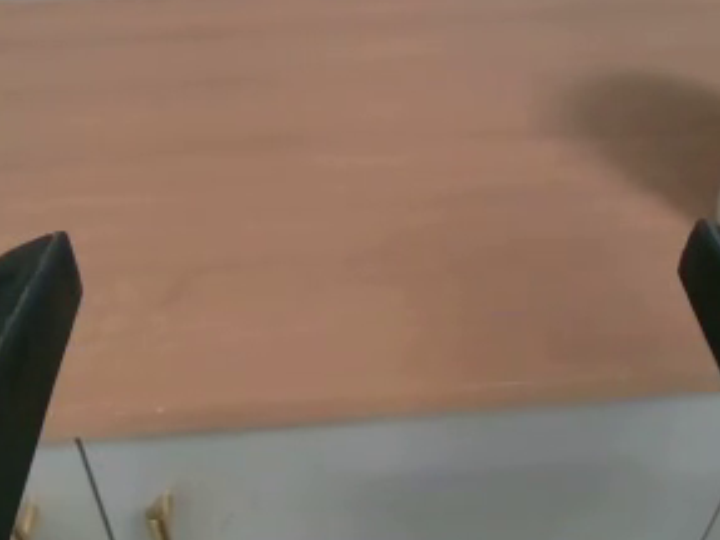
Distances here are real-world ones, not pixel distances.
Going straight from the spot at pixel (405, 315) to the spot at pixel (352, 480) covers 10 centimeters.
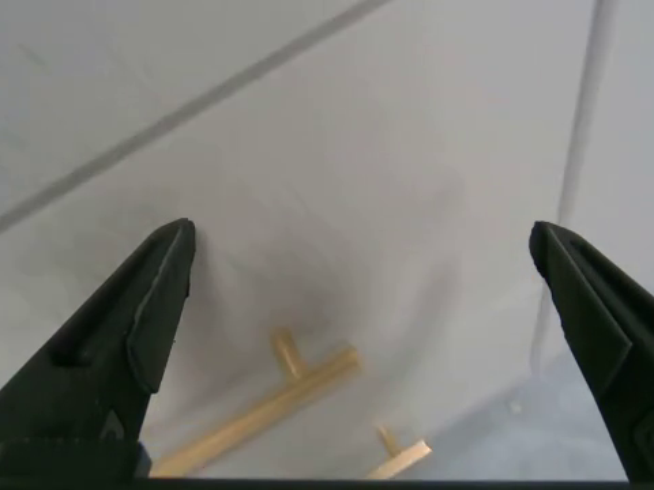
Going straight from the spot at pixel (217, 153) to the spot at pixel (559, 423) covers 58 centimeters.
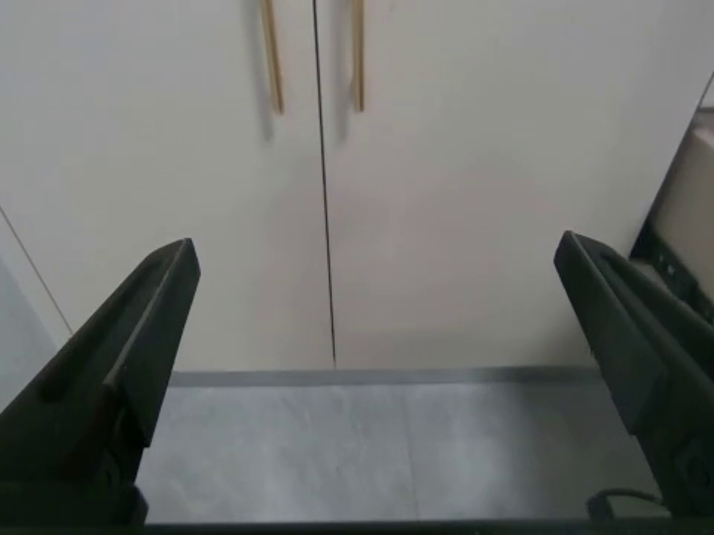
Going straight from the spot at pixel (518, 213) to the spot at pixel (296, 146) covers 30 centimeters.
